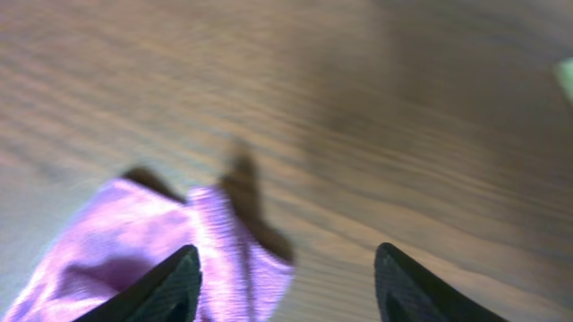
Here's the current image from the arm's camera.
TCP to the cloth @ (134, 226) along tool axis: 0.084 m
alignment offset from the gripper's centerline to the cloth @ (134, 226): Left: 0.100 m / down: 0.049 m
